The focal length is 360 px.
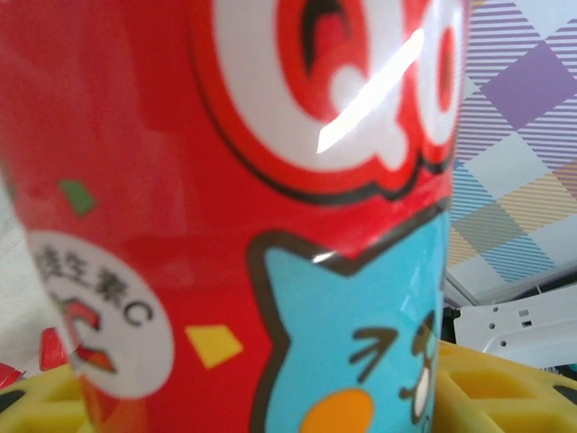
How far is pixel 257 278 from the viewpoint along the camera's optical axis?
0.045 metres

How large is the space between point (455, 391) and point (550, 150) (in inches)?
23.23

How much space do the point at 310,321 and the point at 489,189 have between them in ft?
2.082

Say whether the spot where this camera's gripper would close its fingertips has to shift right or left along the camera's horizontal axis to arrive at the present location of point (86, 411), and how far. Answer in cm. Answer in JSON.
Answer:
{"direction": "left", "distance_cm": 3.3}

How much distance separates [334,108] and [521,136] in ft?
1.944

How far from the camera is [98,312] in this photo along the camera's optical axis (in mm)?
48

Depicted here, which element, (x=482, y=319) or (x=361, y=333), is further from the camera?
(x=482, y=319)

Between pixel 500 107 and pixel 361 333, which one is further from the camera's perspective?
pixel 500 107

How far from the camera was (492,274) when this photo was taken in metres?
0.677

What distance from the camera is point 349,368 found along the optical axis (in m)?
0.048

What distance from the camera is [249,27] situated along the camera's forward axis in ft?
0.127

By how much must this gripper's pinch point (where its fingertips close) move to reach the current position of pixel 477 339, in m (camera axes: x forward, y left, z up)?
(0.240, -0.183, -0.080)

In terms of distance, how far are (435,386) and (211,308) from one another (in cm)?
4.5

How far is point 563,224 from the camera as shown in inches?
22.34

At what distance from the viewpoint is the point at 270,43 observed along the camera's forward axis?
0.130 ft

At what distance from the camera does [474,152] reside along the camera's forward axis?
0.555 metres

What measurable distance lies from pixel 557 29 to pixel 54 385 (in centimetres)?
58.6

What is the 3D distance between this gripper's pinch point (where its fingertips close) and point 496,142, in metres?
0.567

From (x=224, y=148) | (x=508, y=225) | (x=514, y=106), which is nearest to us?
(x=224, y=148)

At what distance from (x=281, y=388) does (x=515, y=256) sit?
72.6 cm

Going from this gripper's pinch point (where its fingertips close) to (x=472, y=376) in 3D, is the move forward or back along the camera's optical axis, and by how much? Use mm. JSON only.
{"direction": "back", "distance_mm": 23}

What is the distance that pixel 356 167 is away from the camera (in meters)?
0.046

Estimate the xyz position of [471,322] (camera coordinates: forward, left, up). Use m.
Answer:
(0.347, -0.186, -0.103)

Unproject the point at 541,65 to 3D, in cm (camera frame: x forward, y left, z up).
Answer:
(45.6, -33.6, 19.8)

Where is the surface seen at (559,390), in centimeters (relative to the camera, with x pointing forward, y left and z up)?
(6.1, -4.8, -3.0)

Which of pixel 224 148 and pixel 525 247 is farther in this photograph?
pixel 525 247

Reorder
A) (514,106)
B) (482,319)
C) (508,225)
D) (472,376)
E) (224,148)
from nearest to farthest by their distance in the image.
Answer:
(224,148)
(472,376)
(482,319)
(514,106)
(508,225)
